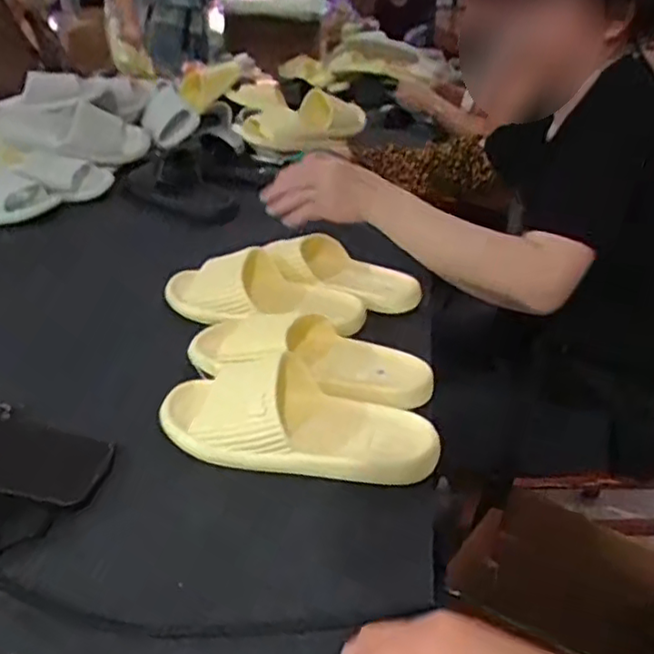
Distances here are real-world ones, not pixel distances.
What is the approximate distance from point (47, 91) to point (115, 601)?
1152 millimetres

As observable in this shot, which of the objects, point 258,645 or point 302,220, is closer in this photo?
point 258,645

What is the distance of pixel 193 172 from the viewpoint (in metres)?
1.187

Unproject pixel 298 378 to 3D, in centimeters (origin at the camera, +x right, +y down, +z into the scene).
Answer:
(-2.7, 4.8, 61.0)

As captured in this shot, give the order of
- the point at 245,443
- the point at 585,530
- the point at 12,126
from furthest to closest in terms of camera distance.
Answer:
the point at 12,126
the point at 585,530
the point at 245,443

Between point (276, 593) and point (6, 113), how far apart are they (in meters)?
1.226

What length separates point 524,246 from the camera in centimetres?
79.9

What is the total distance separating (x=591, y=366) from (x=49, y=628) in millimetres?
887

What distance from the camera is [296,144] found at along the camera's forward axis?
5.022 feet

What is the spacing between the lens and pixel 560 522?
1029 millimetres

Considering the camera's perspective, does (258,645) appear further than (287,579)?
No

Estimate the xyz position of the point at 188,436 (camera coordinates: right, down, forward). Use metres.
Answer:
(-0.122, 0.097, 0.573)

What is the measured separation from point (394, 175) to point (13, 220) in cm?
70.8

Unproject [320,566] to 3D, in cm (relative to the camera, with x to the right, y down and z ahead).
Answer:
(-0.5, 17.4, 47.3)

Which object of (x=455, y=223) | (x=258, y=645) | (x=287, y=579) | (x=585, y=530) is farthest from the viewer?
(x=585, y=530)

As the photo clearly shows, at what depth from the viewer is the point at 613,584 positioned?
99.8 centimetres

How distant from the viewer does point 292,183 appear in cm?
84.6

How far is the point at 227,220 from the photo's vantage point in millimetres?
1173

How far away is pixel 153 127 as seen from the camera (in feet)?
4.680

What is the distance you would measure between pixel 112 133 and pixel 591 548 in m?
1.175

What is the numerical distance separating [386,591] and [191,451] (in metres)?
0.215

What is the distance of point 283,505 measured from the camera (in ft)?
1.695
